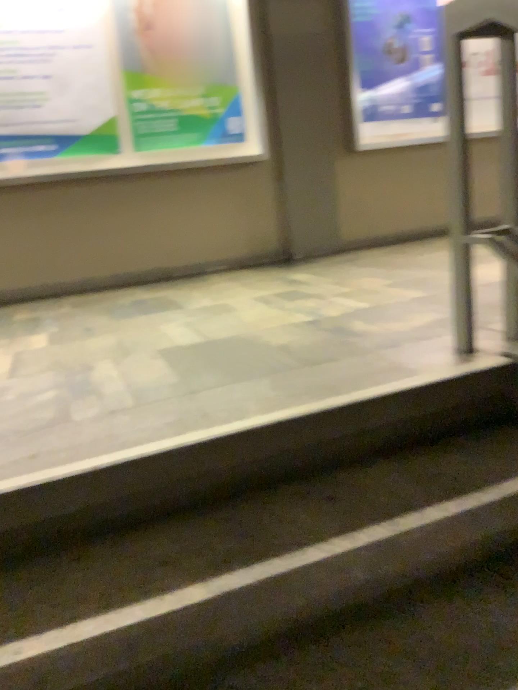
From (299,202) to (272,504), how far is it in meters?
3.55

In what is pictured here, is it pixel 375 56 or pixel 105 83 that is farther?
pixel 375 56

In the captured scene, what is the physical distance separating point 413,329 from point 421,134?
3346mm

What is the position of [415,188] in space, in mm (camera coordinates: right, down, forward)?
(1294, -1221, 4754)

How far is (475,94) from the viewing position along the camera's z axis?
4.51m

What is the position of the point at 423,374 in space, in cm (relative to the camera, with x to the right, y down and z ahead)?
(41, 9, 145)

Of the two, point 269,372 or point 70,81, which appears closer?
point 269,372

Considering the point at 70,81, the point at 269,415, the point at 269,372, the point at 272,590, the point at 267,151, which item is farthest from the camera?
the point at 267,151

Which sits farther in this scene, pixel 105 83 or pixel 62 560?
pixel 105 83

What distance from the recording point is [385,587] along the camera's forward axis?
1.16 metres

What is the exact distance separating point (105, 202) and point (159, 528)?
3.28 m

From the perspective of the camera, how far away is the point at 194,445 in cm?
122

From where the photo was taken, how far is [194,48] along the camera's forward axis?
404 cm

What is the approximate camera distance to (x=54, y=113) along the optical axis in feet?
12.5

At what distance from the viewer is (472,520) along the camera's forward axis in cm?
113

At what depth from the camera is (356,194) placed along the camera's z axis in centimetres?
462

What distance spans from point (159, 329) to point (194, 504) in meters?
1.24

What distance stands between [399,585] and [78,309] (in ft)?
8.12

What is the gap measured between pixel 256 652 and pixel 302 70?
413 cm

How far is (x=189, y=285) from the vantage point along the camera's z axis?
144 inches

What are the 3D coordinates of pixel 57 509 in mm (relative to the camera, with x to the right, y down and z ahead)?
(-399, 342, 1150)

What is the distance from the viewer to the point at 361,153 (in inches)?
179

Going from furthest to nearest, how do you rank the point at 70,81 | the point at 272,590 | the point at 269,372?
the point at 70,81 > the point at 269,372 > the point at 272,590
